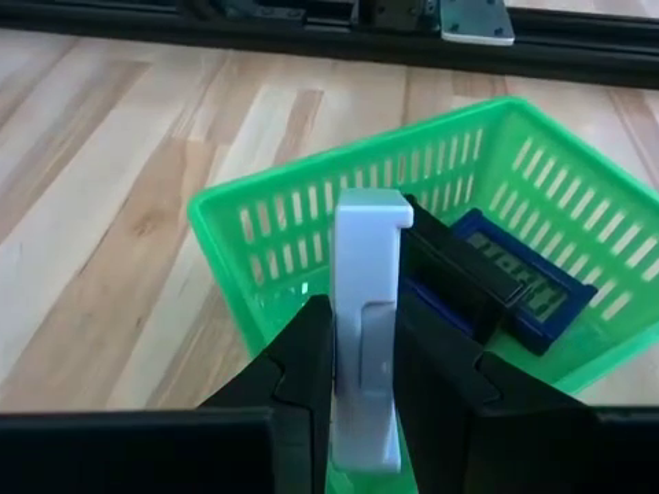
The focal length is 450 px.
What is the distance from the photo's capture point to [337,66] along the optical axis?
12.87 inches

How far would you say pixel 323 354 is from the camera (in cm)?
7.6

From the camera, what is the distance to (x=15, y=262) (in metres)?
0.207

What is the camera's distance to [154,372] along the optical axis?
0.174 meters

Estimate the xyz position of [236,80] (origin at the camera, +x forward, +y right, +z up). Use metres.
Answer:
(0.312, -0.065, 0.117)

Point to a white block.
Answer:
[367, 330]

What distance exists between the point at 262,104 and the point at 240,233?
0.521ft

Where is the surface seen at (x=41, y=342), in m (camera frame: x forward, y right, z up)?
(0.181, -0.117, -0.039)

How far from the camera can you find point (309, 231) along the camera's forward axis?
0.591 feet

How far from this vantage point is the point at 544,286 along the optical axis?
0.181 metres

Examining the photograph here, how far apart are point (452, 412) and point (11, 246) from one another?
22.7 cm

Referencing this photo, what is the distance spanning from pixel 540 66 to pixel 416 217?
0.709 ft

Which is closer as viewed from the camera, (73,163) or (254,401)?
(254,401)

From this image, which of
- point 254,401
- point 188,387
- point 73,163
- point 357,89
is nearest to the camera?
point 254,401

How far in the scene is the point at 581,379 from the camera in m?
0.116

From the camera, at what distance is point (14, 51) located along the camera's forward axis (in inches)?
13.23

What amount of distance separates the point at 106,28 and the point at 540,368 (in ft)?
1.248

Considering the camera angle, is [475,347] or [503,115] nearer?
[475,347]

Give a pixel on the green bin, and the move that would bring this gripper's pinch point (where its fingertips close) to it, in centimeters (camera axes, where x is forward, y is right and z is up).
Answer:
(304,227), offset (6.9, -2.1, 2.6)
